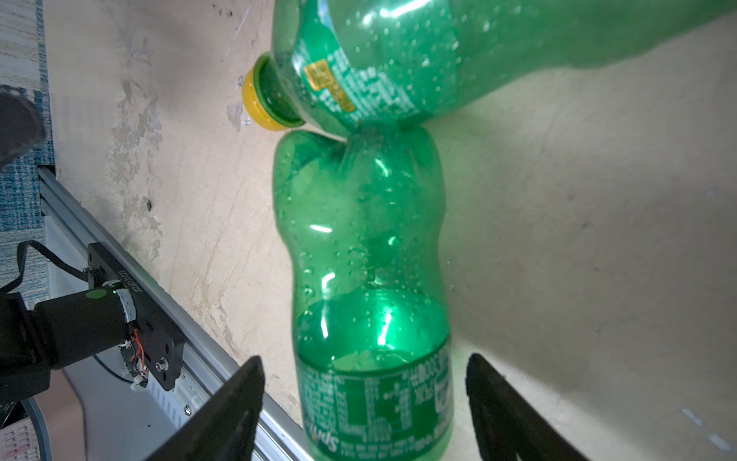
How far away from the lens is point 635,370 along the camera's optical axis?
9.1cm

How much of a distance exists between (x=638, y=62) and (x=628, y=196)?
0.127 feet

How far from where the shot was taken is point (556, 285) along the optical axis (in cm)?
9.9

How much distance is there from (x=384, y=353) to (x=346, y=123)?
0.227 feet

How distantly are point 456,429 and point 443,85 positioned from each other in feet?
0.467

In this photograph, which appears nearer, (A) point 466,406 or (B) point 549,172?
(B) point 549,172

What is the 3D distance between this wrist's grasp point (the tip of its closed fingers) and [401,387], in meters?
0.024

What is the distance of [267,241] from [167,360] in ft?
0.617

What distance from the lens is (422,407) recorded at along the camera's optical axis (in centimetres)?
7.8

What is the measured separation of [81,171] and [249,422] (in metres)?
0.411

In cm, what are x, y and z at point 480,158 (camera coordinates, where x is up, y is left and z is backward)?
(2.6, -4.7, -10.5)

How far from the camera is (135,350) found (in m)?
0.277

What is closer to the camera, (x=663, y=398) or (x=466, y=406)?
(x=663, y=398)

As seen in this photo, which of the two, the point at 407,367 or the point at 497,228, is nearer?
the point at 407,367

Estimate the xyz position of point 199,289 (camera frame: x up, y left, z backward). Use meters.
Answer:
(-0.050, 0.142, -0.224)

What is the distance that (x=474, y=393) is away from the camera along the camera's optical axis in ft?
0.289

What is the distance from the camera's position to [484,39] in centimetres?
5.6

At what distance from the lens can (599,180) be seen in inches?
3.49

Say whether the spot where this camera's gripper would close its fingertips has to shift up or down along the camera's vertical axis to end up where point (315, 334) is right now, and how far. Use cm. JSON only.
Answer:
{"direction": "up", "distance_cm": 2.0}

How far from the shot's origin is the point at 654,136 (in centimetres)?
8.1

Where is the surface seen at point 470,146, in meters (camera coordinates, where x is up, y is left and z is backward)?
(0.031, -0.044, -0.106)

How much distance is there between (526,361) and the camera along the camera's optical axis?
108 mm

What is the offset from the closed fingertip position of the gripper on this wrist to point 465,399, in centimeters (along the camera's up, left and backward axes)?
(-2.6, -4.9, -2.8)

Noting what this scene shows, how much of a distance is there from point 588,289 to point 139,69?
0.338m

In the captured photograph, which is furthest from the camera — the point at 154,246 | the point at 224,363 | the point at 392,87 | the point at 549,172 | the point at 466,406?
the point at 154,246

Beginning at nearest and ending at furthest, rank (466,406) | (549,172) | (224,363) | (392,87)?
(392,87) < (549,172) < (466,406) < (224,363)

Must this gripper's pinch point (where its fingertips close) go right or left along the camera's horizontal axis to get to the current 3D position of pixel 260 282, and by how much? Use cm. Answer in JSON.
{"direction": "left", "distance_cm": 7.3}
